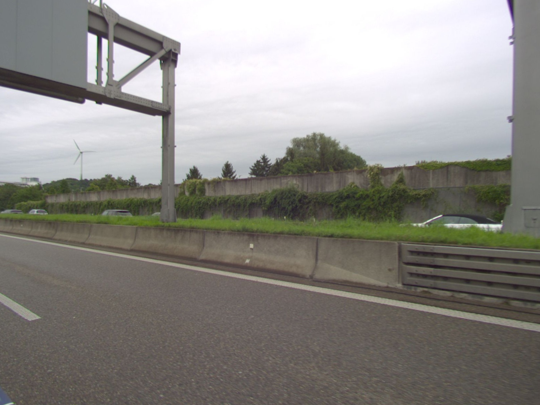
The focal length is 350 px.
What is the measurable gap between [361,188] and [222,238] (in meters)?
31.2

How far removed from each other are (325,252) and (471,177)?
3078cm

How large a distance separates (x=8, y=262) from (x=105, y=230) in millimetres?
3597

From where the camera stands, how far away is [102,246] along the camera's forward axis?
12309mm

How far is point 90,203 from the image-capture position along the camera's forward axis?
254ft

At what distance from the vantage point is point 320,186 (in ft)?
134

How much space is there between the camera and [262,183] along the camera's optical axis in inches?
1824

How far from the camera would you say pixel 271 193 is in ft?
145

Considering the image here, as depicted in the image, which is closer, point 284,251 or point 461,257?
point 461,257

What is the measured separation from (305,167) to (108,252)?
54.5m

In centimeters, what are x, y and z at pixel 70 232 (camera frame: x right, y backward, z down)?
(-872, -1471, 129)

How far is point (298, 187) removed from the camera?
42.6m

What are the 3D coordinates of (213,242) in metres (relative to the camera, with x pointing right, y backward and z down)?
(-1.49, -8.99, 1.03)

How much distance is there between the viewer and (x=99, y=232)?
1306cm

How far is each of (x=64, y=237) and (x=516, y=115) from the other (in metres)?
16.2

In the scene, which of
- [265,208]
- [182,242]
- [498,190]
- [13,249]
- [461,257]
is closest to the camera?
[461,257]

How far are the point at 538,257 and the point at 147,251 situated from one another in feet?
32.5

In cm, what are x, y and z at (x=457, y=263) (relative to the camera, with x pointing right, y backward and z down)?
(137, -260, 43)

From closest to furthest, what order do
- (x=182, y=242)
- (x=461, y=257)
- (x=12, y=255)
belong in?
(x=461, y=257) < (x=182, y=242) < (x=12, y=255)

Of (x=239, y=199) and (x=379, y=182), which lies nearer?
(x=379, y=182)

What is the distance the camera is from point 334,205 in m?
38.3

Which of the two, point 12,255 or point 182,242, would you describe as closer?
point 182,242

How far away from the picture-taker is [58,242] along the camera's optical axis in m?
15.0
